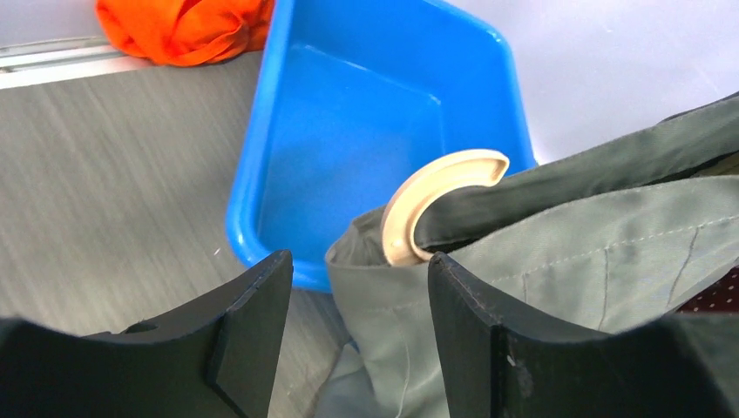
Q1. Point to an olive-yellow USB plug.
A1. Olive-yellow USB plug not visible.

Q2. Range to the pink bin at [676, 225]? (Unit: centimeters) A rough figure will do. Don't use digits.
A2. Not in the image.

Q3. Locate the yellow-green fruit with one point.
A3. Not in the image.

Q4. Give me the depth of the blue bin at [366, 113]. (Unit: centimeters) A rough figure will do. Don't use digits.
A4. Fifty-one centimetres.

